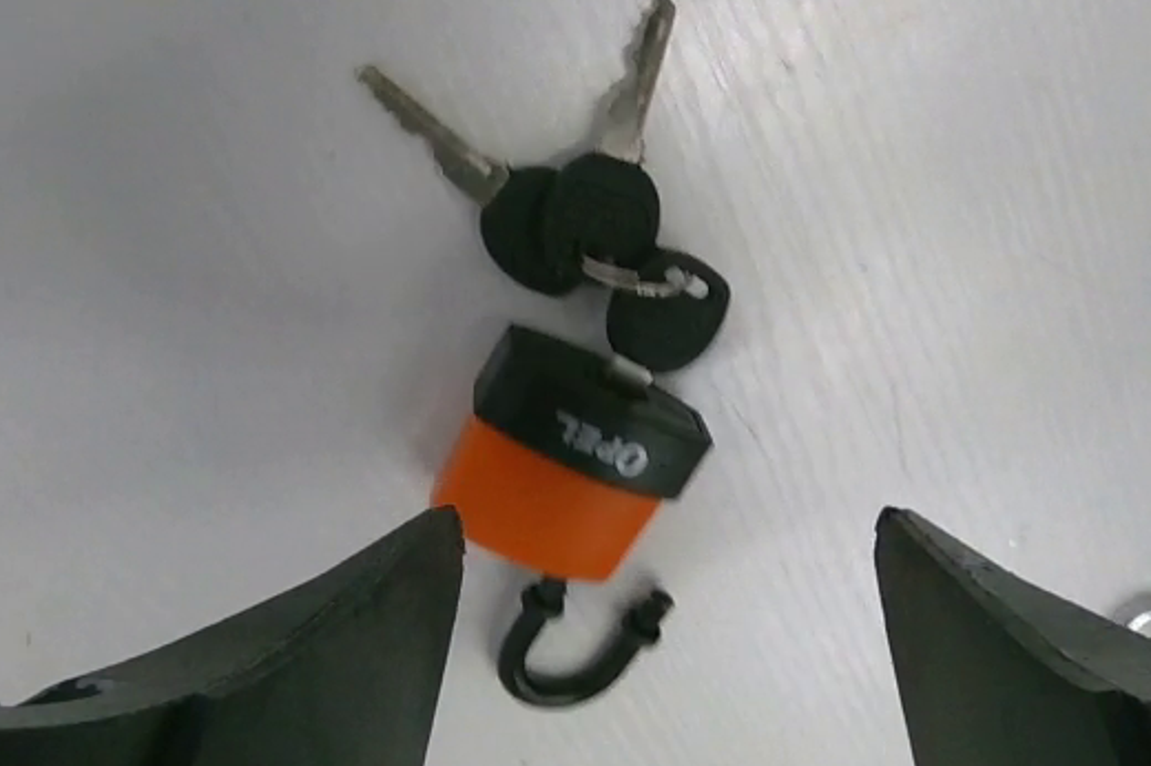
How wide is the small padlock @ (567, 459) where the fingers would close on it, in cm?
about 4.1 cm
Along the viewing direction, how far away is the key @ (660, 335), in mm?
about 168 mm
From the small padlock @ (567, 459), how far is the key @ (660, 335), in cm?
about 3.0 cm
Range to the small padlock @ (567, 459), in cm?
about 16.4 cm
